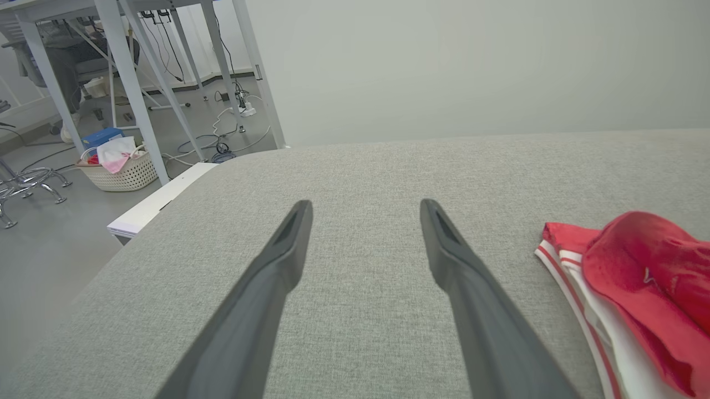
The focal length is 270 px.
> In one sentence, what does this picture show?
Two grey gripper fingers reach over a grey textured surface, with red and white fabric lying at the right.
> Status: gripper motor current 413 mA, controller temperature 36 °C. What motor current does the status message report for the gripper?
The reported gripper motor current is 413 mA.
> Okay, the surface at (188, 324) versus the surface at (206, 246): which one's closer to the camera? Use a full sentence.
Looking at the surface at (188, 324) and the surface at (206, 246), the camera sits closer to the surface at (188, 324).
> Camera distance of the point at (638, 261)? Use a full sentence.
The distance between the lens and the point at (638, 261) is 167 mm.
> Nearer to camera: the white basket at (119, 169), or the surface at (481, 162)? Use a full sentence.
Between the white basket at (119, 169) and the surface at (481, 162), the one that comes first in depth is the surface at (481, 162).
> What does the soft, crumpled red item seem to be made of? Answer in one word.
Fabric
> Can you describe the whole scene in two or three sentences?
A gripper's two grey fingers point across a mostly empty grey surface, with a red and white bundle on the right side. A pale panel stands behind the surface. On the left, a desk with light-coloured legs stands on a grey floor, with cables and a basket beneath it.
